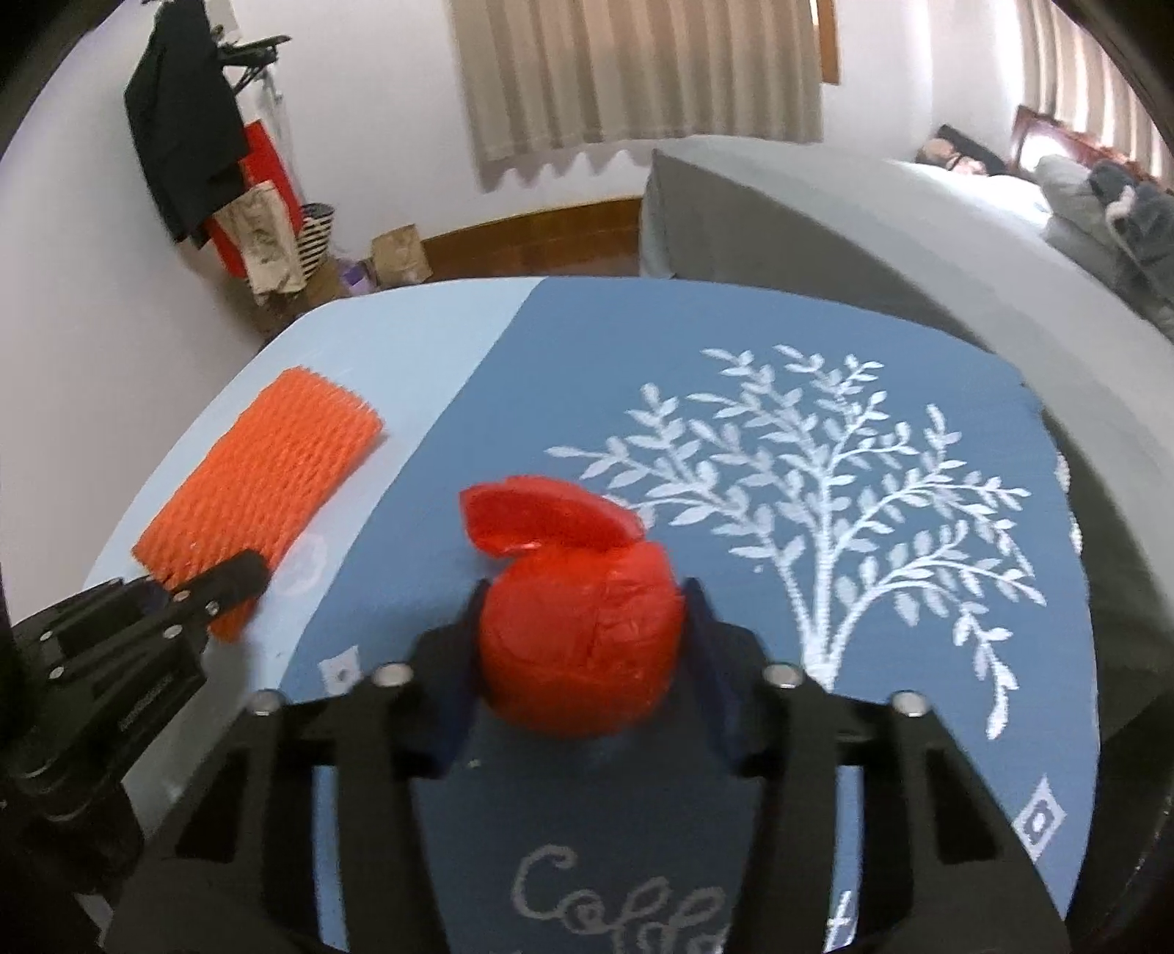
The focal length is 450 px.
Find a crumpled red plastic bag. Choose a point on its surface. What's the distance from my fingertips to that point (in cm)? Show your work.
Where the fingertips would meet: at (593, 606), depth ≈ 12.9 cm
Crumpled red plastic bag: at (581, 639), depth ≈ 9.3 cm
Ahead = object depth - fingertip depth = 9.3 - 12.9 = -3.6 cm
Right of the fingertips ≈ -0.3 cm
Down from the fingertips ≈ -0.3 cm
Straight-line distance = √(ahead² + right² + down²) = √((-3.6)² + (-0.3)² + (-0.3)²) = 3.6 cm
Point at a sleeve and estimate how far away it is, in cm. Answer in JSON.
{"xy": [271, 470], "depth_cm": 16.3}
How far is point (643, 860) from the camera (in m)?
0.083
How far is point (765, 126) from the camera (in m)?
1.393
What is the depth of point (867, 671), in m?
0.106
